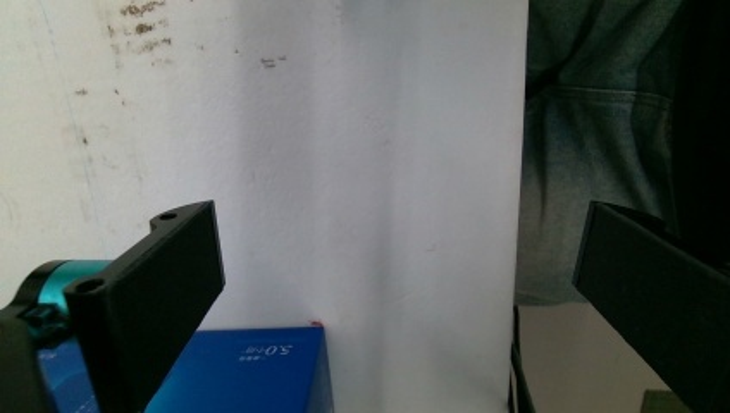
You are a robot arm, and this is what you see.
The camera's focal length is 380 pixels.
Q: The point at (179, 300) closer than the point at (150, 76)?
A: yes
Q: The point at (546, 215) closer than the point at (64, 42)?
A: no
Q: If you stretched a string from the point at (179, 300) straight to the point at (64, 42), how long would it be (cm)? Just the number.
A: 25.3
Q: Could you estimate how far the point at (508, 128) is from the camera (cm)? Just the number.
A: 24.5
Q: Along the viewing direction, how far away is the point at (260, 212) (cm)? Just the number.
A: 26.3
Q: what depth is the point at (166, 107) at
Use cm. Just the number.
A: 24.6
